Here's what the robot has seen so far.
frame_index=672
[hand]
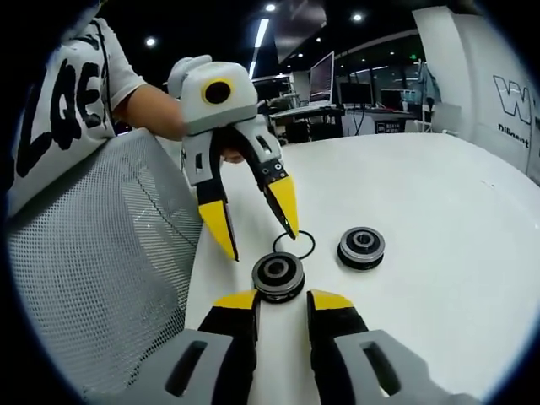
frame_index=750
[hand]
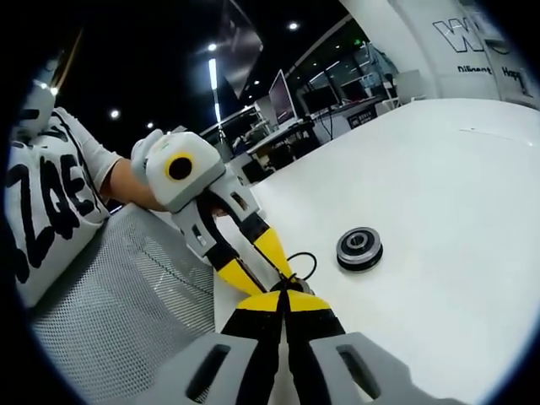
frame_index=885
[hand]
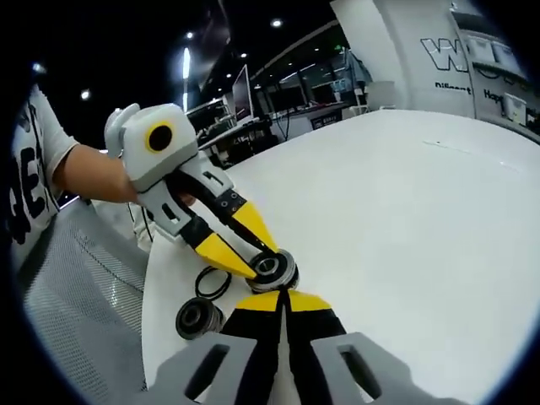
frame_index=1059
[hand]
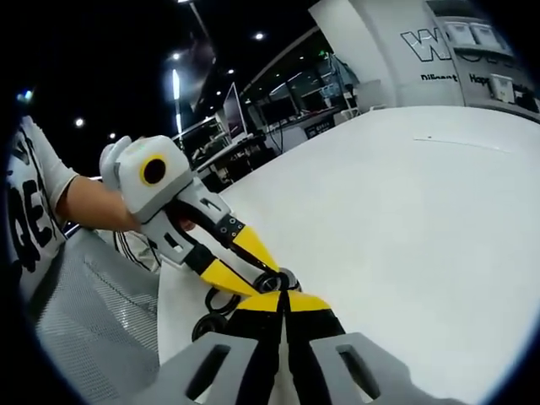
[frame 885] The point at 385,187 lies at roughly 196 mm from the camera.
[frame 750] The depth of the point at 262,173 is 3490 mm.
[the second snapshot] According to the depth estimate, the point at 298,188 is 373 mm from the camera.
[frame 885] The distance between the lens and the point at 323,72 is 2760 mm.
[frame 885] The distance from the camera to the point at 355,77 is 1587 mm.
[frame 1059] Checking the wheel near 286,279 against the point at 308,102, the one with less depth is the wheel near 286,279.
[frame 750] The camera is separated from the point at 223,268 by 141 mm.
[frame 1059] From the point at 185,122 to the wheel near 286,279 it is 4633 mm.
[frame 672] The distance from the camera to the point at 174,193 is 247 mm.
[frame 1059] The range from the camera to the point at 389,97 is 1456 mm.
